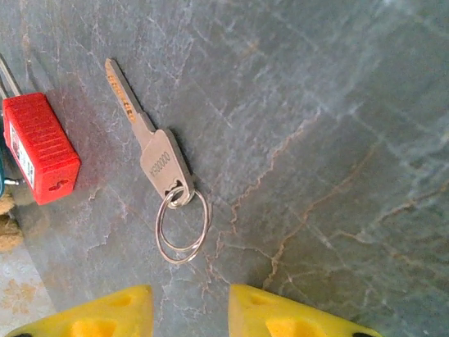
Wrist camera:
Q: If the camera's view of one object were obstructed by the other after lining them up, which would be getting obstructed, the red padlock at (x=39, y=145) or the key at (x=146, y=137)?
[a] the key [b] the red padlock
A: [b]
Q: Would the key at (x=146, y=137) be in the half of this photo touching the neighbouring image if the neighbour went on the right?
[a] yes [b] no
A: [b]
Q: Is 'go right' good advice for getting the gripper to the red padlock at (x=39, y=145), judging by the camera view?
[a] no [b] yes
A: [a]
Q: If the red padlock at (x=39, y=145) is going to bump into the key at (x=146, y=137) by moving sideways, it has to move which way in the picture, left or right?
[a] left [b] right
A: [b]
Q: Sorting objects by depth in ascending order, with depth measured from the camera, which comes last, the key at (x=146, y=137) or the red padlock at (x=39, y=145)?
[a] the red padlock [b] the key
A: [a]
